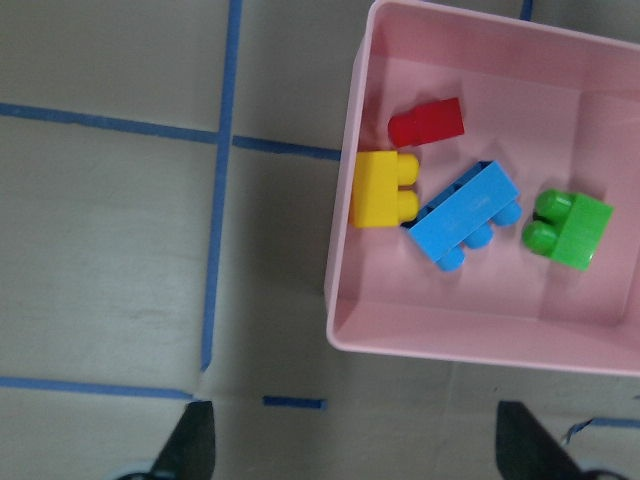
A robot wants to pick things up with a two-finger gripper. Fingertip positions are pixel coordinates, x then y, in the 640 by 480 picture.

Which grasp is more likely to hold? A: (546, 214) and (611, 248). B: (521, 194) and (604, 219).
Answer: B

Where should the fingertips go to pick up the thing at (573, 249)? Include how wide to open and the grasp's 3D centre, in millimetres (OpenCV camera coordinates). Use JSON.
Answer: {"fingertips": [[534, 261], [574, 188]], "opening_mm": 75, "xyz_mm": [215, -16, 429]}

